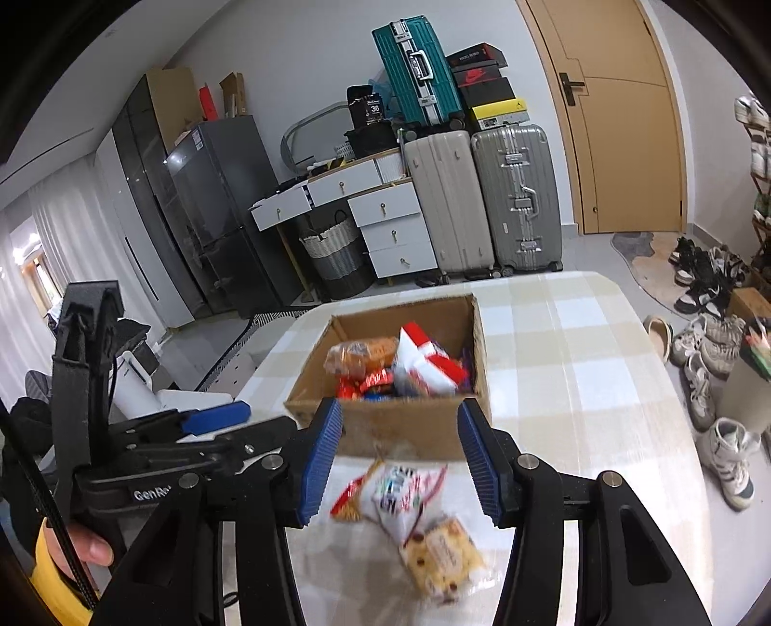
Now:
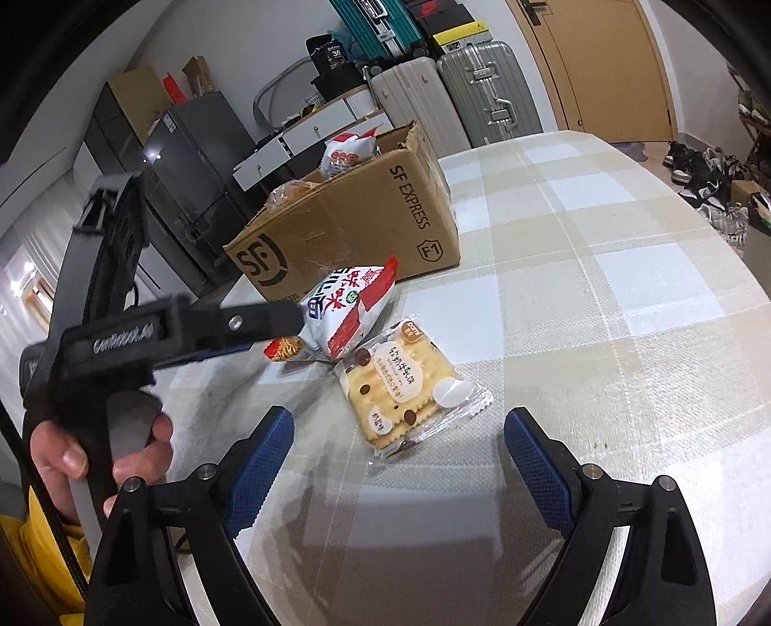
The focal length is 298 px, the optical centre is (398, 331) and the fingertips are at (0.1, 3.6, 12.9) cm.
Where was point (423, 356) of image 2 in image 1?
[463, 547]
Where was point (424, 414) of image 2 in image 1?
[461, 585]
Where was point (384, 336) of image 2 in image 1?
[434, 524]
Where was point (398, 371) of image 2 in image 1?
[445, 555]
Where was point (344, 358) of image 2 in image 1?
[406, 540]
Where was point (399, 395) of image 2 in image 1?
[445, 572]
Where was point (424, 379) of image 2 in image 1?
[463, 564]
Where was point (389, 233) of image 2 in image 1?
[442, 437]
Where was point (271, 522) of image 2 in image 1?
out of view
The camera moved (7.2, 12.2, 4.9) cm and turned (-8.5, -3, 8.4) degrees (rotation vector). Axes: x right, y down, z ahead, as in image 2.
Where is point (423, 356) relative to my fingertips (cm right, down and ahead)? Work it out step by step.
Match in image 1: (463, 547)
Lens distortion: too large to triangulate
Depth ≈ 15.9 cm
Right of the camera = (x - centre x) × depth / focal length = (423 - 398) × 15.9 / 298 = 1.3 cm
Down from the camera = (y - centre y) × depth / focal length = (356 - 331) × 15.9 / 298 = 1.3 cm
From the fingertips = (right, down, depth) - fingertips = (1.3, 1.3, 15.9) - (0.1, 3.6, 12.9) = (1.2, -2.3, 3.0) cm
Between the fingers? no
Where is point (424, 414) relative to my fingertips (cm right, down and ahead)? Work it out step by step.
Match in image 1: (461, 585)
Lens distortion: too large to triangulate
Depth ≈ 13.7 cm
Right of the camera = (x - centre x) × depth / focal length = (424 - 398) × 13.7 / 298 = 1.2 cm
Down from the camera = (y - centre y) × depth / focal length = (414 - 331) × 13.7 / 298 = 3.8 cm
From the fingertips = (right, down, depth) - fingertips = (1.2, 3.8, 13.7) - (0.1, 3.6, 12.9) = (1.1, 0.2, 0.8) cm
Between the fingers? maybe
